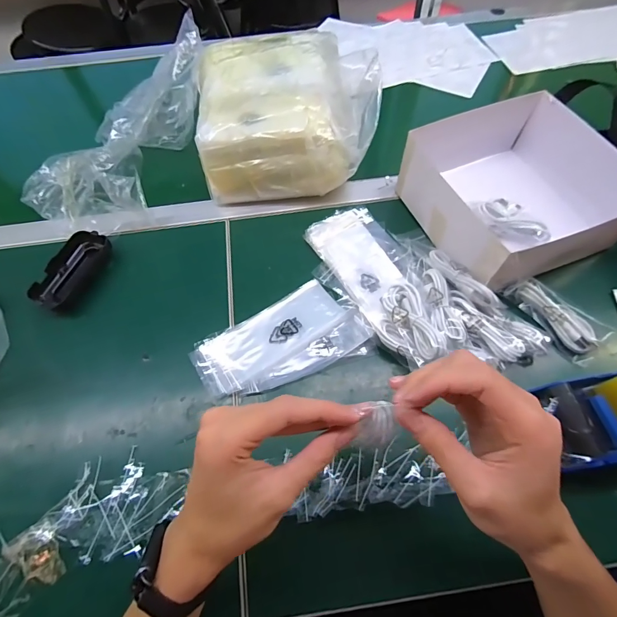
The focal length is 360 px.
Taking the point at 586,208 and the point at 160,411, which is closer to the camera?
the point at 160,411

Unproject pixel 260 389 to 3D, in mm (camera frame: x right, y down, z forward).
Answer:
(-53, 89, 389)

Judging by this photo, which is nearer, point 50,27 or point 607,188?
point 607,188

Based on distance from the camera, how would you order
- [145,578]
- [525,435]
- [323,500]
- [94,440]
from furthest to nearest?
[94,440]
[323,500]
[145,578]
[525,435]

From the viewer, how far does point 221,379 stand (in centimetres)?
39.3

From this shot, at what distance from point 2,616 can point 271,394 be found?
0.295 meters

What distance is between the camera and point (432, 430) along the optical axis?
8.47 inches

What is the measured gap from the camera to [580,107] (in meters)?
0.514

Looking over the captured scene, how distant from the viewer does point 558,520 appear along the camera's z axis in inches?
8.16

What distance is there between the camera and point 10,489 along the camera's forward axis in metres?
0.379

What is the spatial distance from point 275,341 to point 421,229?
250mm

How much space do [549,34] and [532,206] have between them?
0.427m

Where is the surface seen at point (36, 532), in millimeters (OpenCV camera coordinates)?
(-247, 203, 324)

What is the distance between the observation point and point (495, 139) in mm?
550

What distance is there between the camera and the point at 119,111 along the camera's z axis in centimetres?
57.8

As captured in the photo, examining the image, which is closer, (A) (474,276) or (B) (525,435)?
(B) (525,435)

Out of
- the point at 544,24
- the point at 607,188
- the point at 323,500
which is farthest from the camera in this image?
the point at 544,24

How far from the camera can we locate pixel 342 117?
1.484ft

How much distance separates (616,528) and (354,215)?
43.7 centimetres

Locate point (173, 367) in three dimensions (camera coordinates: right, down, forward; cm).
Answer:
(-15.2, 6.7, 40.3)

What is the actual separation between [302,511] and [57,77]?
8.489 ft

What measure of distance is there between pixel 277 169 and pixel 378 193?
0.154 meters

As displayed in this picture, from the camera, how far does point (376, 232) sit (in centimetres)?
48.3
